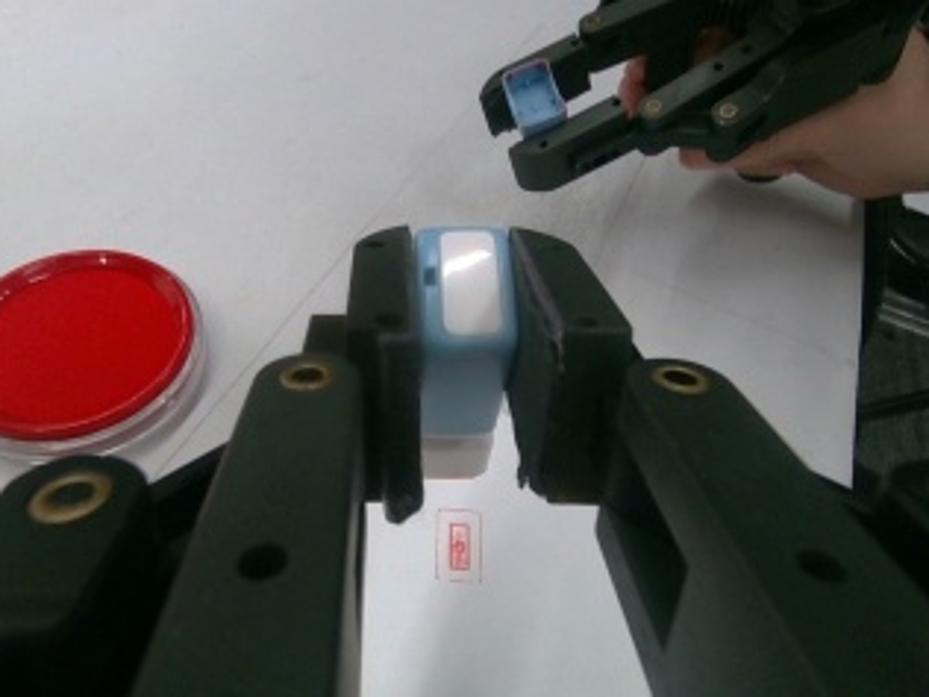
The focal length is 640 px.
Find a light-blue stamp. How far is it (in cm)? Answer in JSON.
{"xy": [463, 307], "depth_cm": 9.8}
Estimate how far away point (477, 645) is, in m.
0.173
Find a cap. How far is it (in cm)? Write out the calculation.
Location: (530, 95)
Opposite edges: (508, 106), (556, 90)
Size in the image = √((556 - 508)² + (106 - 90)²) = 51 px
Real size ≈ 1.7 cm
Distance = focal length · real size / size in the image = 640 · 1.7 / 51 = 21.3 cm
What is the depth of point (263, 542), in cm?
5.3
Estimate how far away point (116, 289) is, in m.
0.220
